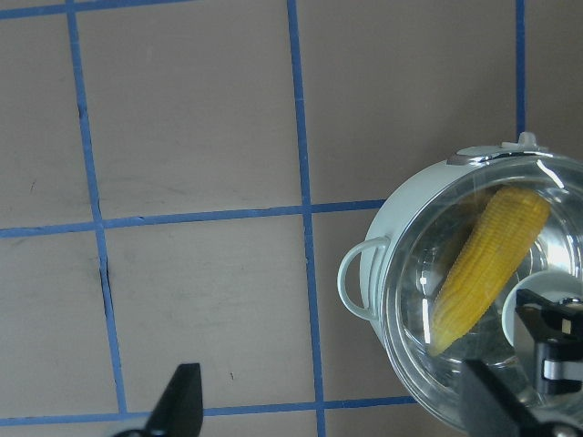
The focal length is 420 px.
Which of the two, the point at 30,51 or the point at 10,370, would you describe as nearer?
the point at 30,51

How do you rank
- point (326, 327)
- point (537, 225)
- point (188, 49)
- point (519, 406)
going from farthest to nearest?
point (326, 327)
point (188, 49)
point (537, 225)
point (519, 406)

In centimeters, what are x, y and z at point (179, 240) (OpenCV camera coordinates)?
(-13.3, 2.7, 48.4)

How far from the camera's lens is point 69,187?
0.479m

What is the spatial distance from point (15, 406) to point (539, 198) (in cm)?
63.2

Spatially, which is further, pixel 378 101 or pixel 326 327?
pixel 326 327

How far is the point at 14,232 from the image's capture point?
0.487m

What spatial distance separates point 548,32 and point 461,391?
0.452m

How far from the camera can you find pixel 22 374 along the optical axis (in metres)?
0.509

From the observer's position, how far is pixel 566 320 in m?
0.253

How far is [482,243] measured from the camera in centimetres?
39.0

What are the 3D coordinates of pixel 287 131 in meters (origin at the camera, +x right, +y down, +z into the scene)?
(-0.009, -0.096, 0.467)

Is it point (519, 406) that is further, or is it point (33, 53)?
point (33, 53)

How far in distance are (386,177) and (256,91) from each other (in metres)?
0.173

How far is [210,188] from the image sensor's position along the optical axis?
476mm

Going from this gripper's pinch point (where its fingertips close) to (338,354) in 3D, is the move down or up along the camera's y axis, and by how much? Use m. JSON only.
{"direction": "down", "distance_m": 0.103}

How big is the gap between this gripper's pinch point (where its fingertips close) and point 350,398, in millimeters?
381

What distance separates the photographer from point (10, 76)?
1.526 feet

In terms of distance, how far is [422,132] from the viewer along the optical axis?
1.522ft

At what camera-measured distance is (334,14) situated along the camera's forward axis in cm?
45.1

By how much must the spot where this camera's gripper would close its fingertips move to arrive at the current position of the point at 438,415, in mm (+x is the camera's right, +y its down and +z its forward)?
(113, 114, 206)

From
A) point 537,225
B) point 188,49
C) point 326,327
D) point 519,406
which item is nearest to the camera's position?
point 519,406

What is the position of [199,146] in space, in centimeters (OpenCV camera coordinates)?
(-10.7, -8.0, 47.1)

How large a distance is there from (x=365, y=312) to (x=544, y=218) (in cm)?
18.3

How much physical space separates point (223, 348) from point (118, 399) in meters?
0.145

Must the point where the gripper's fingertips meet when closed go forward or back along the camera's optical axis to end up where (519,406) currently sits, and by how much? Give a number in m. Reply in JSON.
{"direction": "back", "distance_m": 0.047}

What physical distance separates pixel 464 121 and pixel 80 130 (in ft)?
1.396
